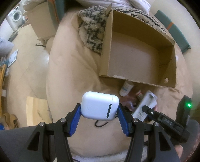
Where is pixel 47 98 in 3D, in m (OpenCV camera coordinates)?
(-0.160, 0.042, 0.197)

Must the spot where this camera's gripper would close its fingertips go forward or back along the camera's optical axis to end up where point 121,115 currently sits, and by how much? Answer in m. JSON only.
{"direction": "back", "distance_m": 0.043}

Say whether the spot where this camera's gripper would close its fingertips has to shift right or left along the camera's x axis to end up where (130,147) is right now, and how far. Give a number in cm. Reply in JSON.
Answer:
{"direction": "right", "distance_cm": 2.6}

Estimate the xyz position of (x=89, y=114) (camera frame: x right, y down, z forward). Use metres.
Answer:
(-0.014, 0.042, 0.101)

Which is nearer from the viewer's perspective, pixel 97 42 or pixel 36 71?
pixel 97 42

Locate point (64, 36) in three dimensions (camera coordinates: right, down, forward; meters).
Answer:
(-0.145, -0.202, 0.254)

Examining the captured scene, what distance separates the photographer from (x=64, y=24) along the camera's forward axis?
10.91 inches

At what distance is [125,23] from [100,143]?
0.38 meters

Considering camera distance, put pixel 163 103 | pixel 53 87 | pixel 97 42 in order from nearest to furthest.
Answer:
pixel 53 87 < pixel 97 42 < pixel 163 103

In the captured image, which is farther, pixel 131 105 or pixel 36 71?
pixel 36 71

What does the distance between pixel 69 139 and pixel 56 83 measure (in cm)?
17.7

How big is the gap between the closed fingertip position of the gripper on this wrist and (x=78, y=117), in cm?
4.5

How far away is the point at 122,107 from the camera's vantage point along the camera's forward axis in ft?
0.33

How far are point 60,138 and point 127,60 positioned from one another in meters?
0.28

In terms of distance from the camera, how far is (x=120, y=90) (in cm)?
23.4

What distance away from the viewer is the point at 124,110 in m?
0.10

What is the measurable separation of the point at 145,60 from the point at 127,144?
0.33 meters

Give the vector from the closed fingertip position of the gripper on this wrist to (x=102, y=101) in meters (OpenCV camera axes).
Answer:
(0.004, -0.013, -0.030)

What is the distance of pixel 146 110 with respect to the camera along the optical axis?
17.5 cm

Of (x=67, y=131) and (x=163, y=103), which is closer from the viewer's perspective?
(x=67, y=131)

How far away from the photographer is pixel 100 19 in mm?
220

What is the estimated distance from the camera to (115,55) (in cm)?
24.4

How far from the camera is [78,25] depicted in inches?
10.69

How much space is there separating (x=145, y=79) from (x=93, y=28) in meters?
0.27

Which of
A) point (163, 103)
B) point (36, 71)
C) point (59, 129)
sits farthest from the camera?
point (36, 71)

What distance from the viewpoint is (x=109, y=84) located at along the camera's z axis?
0.766 feet

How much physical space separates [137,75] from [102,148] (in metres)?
0.28
